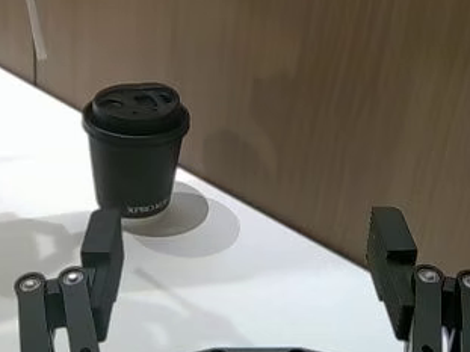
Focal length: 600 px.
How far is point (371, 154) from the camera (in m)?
0.46
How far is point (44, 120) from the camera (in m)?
0.67
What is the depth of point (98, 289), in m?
0.15
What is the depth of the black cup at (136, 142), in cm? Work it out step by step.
Real size ≈ 11.3 cm
Endpoints: (136, 83), (136, 218)
Size in pixels = 218 − 83 = 135 px
Distance from the camera = focal length × real size ÷ size in pixels = 600 × 11.3 ÷ 135 = 50.2 cm
